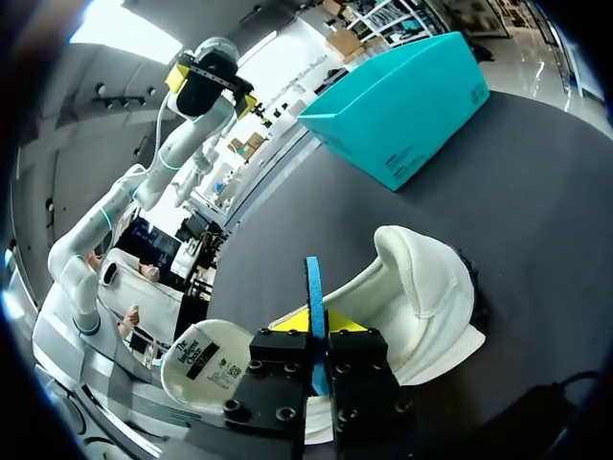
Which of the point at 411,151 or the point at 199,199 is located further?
the point at 199,199

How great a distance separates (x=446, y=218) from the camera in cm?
19.3

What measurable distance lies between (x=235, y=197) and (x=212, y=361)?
5.373 ft

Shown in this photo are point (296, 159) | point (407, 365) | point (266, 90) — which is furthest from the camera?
point (266, 90)

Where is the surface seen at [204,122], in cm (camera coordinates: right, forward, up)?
(-28.2, 37.6, 27.8)

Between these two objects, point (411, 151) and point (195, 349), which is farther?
point (411, 151)

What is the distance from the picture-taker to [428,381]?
0.119 metres

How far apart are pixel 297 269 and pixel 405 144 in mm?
264

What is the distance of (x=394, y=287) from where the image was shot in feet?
0.425

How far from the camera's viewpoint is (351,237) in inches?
11.57

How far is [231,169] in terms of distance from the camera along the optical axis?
4.046m

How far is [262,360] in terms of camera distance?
6.9cm

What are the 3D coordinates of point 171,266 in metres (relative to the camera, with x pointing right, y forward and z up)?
(-1.950, 2.113, -0.407)

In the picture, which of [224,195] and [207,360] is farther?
[224,195]

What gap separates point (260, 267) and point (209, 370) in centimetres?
36.5

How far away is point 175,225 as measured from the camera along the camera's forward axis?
14.702 ft

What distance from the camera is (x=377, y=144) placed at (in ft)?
0.745

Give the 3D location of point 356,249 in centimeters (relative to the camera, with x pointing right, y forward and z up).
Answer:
(5.0, 27.1, -1.9)

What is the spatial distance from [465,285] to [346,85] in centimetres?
58.7

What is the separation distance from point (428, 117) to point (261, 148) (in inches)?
169.70

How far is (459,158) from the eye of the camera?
21.4 cm

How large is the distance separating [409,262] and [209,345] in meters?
0.132

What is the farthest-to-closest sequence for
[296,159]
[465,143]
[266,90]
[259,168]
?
[266,90]
[259,168]
[296,159]
[465,143]
